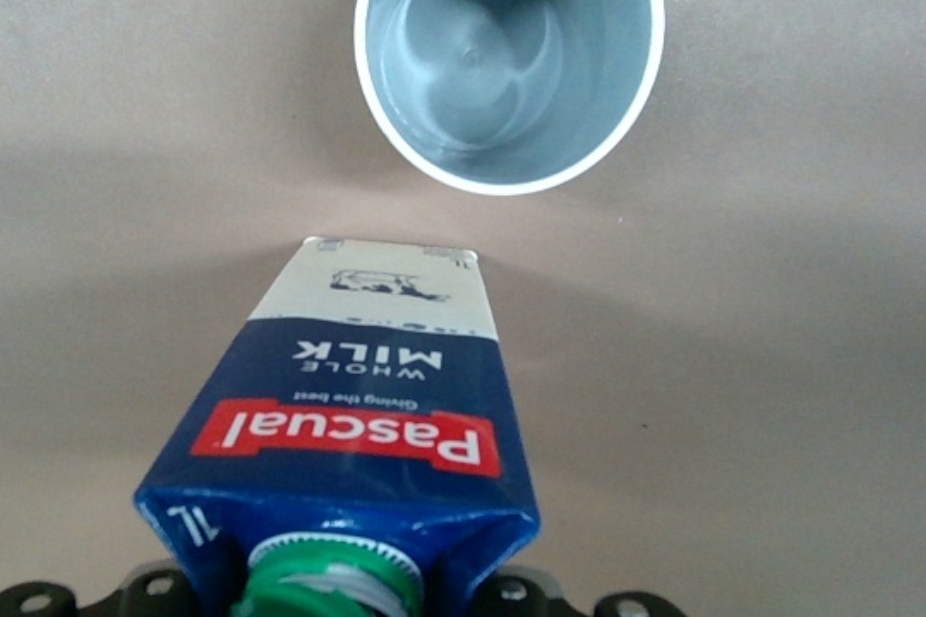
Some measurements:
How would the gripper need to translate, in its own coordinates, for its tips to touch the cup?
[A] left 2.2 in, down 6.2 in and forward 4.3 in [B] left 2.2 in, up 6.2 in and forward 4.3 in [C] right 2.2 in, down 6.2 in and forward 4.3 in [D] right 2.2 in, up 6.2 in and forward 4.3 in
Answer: D
